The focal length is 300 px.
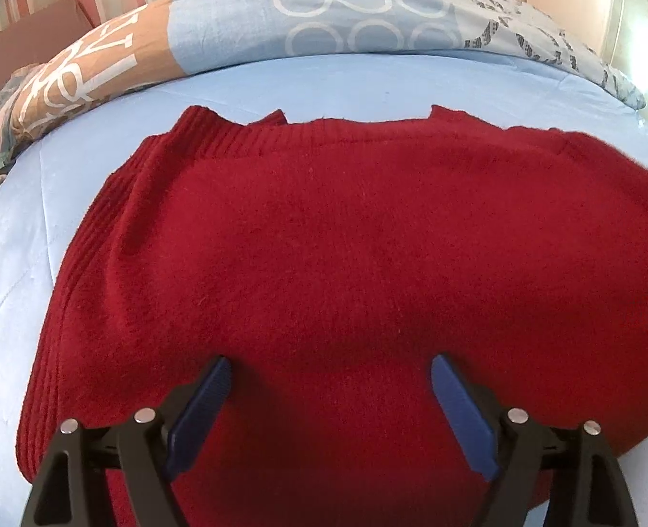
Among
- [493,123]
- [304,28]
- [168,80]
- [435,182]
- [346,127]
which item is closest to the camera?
[435,182]

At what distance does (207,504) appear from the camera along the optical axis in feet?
0.245

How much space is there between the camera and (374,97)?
0.280 metres

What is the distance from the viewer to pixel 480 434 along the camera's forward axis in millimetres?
63

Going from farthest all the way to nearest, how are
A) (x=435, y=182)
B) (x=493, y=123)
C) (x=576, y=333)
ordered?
(x=493, y=123) → (x=435, y=182) → (x=576, y=333)

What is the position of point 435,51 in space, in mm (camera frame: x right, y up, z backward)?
(190, 370, -388)

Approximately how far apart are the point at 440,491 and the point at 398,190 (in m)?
0.132

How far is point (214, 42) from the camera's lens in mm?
363

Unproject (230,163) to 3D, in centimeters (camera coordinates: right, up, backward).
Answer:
(-5.5, 5.9, -16.1)

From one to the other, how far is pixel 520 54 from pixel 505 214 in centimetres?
52.5

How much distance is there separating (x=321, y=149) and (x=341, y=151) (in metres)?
0.011

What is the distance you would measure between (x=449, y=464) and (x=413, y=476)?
0.045ft

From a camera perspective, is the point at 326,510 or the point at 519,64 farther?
the point at 519,64

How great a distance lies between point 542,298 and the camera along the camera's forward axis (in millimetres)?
103

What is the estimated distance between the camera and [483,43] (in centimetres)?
36.0

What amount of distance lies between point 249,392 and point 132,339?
57mm

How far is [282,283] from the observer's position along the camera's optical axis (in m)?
0.115

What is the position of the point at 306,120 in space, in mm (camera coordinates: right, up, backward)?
(-16, 133, -253)

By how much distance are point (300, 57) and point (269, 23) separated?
82 millimetres

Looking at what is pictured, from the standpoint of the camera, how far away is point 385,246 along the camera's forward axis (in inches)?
4.76

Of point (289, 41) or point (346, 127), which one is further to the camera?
point (289, 41)

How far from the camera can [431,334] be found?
0.336ft

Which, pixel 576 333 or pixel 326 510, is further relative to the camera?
pixel 576 333
